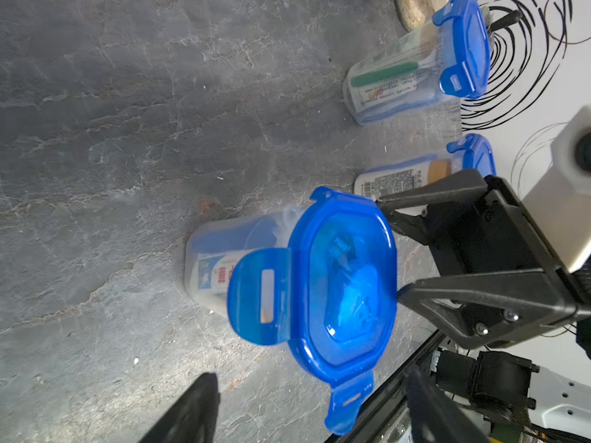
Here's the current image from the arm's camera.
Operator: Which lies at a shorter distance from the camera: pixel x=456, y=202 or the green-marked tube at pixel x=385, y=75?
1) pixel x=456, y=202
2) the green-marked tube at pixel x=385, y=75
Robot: 1
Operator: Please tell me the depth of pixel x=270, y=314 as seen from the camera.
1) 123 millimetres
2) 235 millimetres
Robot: 1
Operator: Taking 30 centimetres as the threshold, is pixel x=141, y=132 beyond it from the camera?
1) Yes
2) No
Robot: 2
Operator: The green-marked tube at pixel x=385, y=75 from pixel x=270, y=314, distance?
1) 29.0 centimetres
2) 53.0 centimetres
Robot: 1
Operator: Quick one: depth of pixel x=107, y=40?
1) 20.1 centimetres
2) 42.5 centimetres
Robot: 1
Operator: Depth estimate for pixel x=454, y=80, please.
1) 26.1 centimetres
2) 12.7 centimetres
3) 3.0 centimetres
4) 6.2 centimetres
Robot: 1
